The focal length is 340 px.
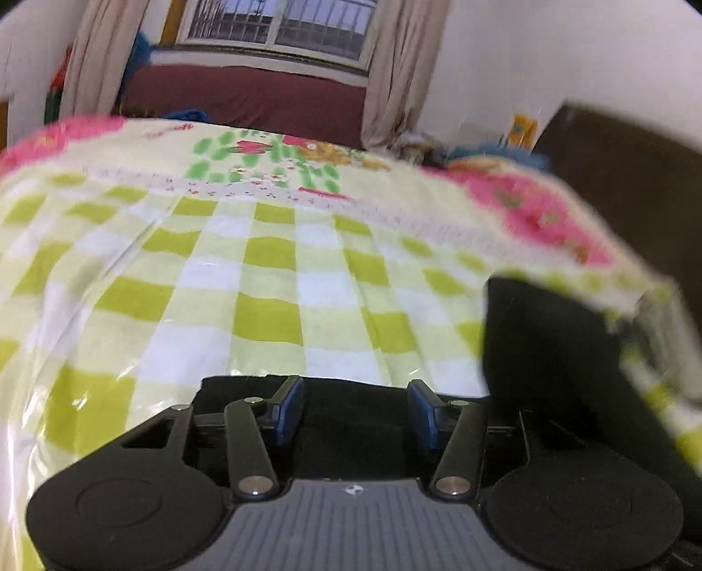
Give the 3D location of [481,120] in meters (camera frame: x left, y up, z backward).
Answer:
(-0.871, 1.129, -1.971)

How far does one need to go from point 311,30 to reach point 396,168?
5.265ft

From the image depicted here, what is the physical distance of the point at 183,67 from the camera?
59.02 inches

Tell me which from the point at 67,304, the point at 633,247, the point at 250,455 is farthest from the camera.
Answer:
the point at 633,247

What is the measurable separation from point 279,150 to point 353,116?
1238mm

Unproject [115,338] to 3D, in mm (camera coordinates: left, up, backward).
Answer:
(147, -30, -172)

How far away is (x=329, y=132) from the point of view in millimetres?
1821

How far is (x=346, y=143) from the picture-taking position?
6.107 feet

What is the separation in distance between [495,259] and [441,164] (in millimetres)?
1089

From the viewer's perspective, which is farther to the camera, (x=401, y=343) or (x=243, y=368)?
(x=401, y=343)

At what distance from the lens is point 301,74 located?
1.730 metres

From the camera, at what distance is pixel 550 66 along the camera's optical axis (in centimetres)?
133.4

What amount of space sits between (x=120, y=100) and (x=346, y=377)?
85.93 inches

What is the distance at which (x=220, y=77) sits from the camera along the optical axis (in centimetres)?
157.4

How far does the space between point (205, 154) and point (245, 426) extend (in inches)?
26.80

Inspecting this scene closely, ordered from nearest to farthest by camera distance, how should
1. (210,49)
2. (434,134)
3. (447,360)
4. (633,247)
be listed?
1. (447,360)
2. (633,247)
3. (210,49)
4. (434,134)

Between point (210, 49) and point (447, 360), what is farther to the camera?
point (210, 49)

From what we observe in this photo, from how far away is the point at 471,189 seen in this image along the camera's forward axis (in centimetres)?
87.4

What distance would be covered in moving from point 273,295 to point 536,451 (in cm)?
24.1

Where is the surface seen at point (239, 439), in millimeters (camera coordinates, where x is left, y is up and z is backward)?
(29, -39, -76)

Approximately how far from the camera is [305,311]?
0.883 feet

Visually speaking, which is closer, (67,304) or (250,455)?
(250,455)

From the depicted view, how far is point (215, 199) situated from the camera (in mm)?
419
